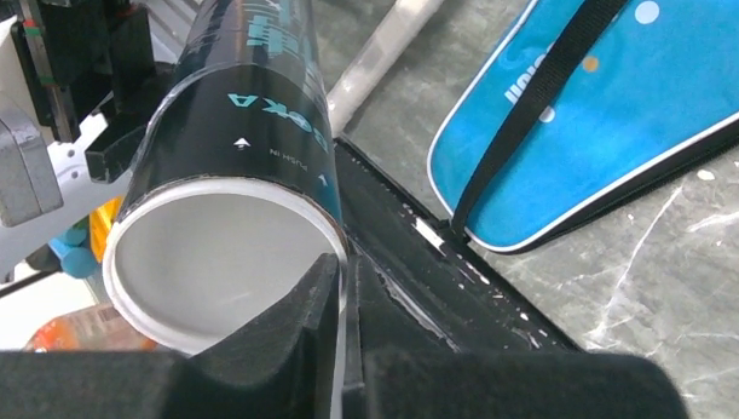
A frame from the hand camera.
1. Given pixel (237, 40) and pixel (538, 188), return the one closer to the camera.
pixel (237, 40)
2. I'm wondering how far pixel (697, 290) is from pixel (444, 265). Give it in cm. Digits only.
17.1
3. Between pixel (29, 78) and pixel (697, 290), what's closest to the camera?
pixel (29, 78)
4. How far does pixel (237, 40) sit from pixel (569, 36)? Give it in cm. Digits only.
20.4
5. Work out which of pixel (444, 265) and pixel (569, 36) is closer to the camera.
pixel (569, 36)
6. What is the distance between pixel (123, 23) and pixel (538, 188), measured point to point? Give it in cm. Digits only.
26.3
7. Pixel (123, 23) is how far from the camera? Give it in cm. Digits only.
28.0
